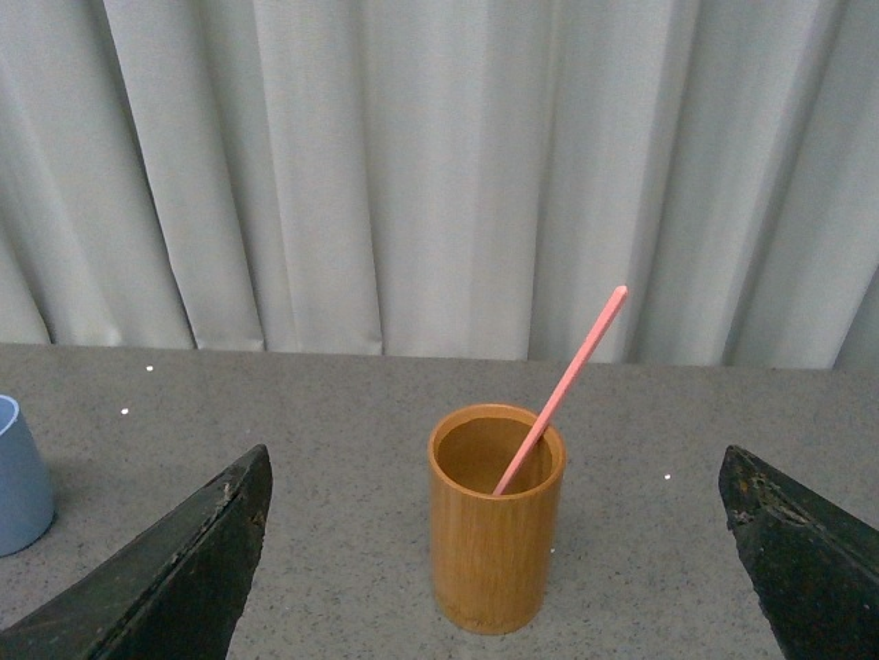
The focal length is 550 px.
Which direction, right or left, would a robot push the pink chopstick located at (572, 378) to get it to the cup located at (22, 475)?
left

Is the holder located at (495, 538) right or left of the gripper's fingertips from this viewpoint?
right

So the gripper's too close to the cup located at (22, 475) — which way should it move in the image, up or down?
up

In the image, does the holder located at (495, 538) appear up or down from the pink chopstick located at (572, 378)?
down

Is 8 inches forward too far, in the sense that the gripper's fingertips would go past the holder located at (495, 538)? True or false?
true

